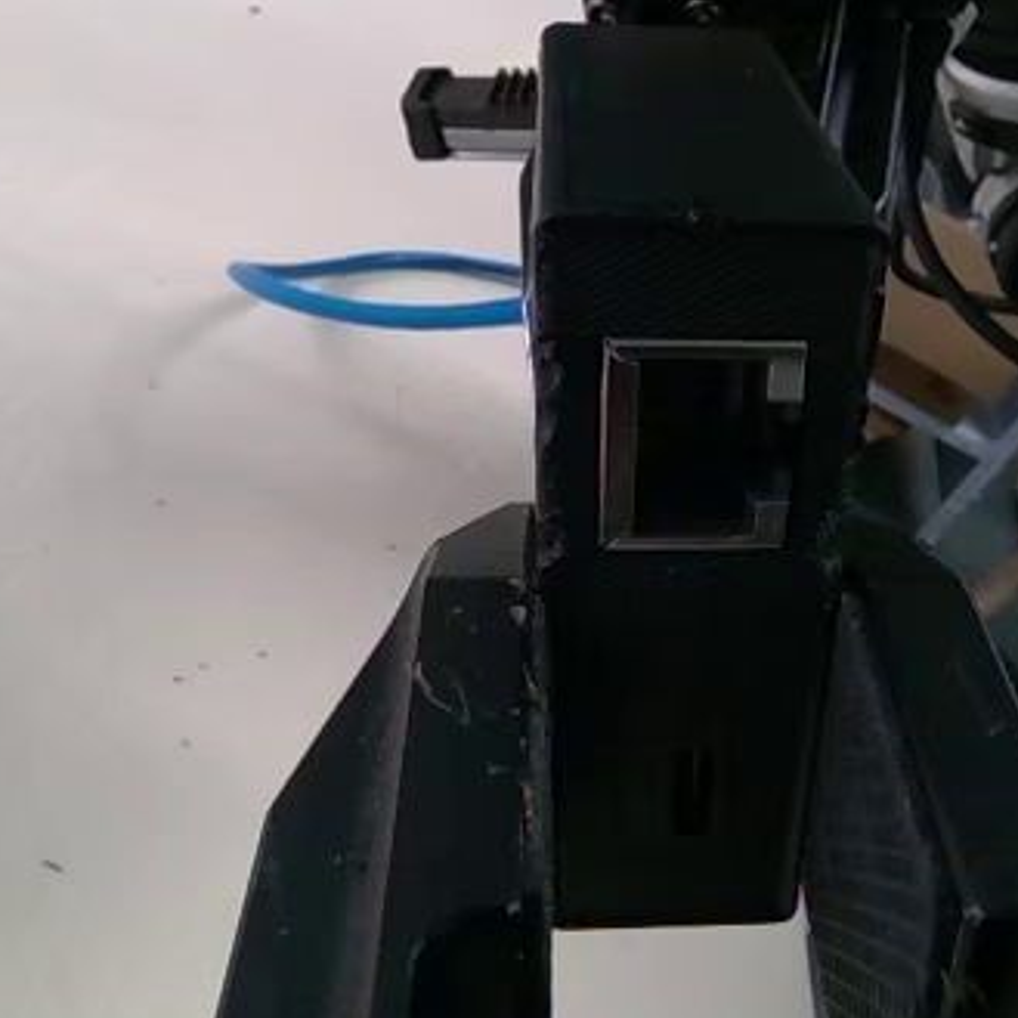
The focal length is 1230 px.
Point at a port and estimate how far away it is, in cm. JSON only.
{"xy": [700, 416], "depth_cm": 7.9}
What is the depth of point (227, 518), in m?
0.264
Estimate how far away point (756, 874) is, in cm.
9.0
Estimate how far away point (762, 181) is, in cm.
8.0
